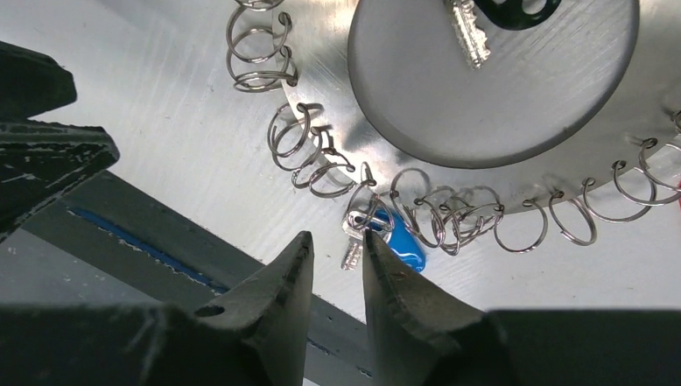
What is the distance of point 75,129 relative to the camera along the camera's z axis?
0.343ft

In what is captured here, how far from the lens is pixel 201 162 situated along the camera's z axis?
189 mm

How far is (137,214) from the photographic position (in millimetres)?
237

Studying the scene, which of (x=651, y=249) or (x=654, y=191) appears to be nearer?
(x=654, y=191)

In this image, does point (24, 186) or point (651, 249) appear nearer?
point (24, 186)

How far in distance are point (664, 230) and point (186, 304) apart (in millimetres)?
307

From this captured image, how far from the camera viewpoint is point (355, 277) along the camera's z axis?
224 mm

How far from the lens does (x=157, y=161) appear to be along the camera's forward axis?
197 millimetres

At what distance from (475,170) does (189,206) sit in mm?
156

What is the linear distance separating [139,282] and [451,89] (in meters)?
0.28

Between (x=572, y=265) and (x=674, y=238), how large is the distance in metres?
0.04

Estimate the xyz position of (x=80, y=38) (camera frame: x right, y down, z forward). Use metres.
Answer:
(-0.110, -0.065, 0.157)

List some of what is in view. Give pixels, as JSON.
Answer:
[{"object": "keyring", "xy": [323, 83]}]

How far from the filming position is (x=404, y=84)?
5.39 inches

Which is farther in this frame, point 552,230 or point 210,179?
point 210,179

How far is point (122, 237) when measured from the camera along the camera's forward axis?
25.9cm

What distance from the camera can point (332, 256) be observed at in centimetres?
21.7

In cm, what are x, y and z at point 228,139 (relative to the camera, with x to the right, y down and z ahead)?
(-5.2, -2.5, 17.5)
